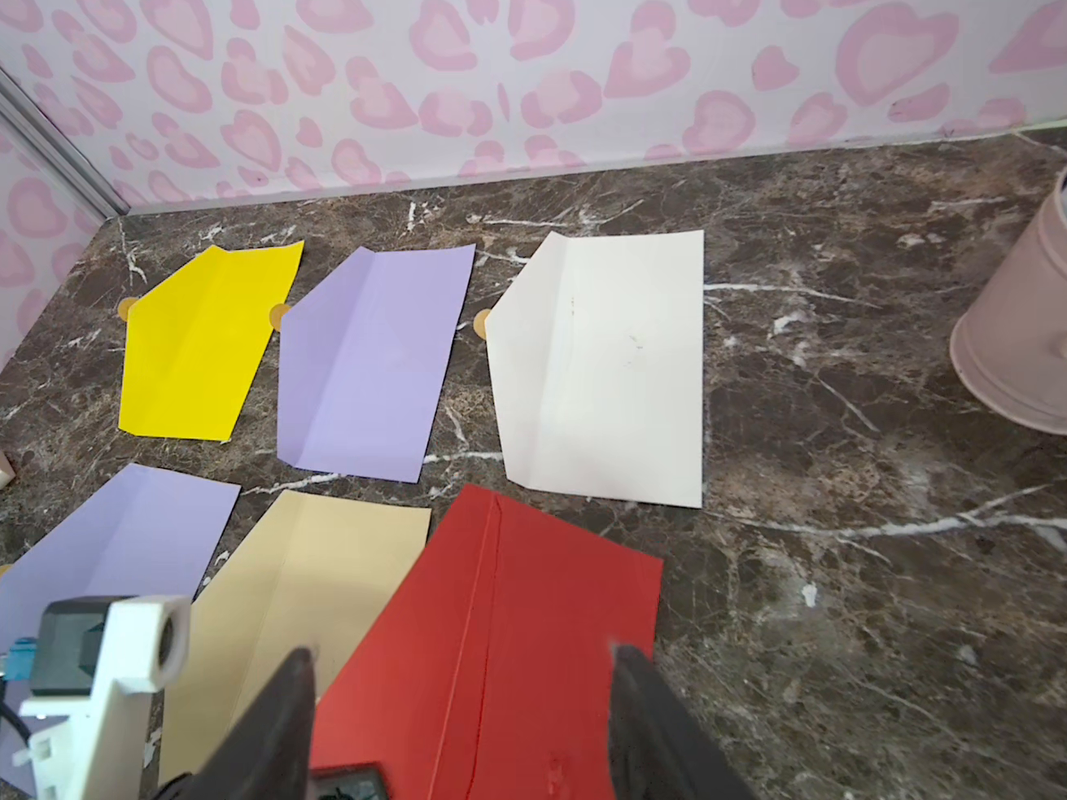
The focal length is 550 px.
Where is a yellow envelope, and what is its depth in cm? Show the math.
Location: (200, 330)
Opposite edges: (155, 435), (229, 251)
Span in pixels = sqrt((229 - 155)^2 + (435 - 251)^2) = 198 px
Real span ≈ 20.8 cm
Distance = focal length * real span / span in pixels = 550 * 20.8 / 198 = 57.8 cm
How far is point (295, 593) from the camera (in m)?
0.388
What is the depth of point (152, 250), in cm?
68.0
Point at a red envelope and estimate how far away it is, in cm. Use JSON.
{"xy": [466, 699], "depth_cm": 22.3}
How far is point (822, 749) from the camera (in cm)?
27.0
